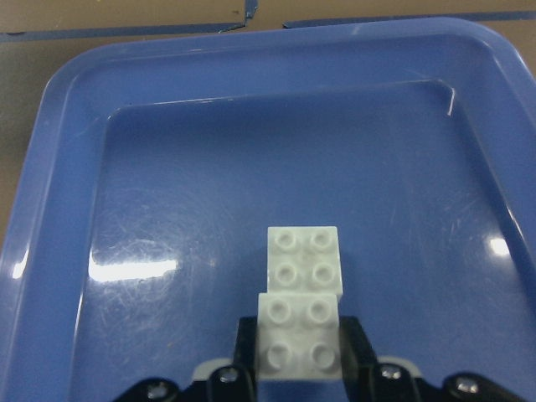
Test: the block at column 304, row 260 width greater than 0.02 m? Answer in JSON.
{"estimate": true}

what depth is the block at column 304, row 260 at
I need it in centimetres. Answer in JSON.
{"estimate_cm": 17.2}

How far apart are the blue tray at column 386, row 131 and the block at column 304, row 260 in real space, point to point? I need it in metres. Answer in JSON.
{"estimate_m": 0.105}

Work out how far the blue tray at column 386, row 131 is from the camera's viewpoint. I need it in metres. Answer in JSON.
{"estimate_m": 0.232}

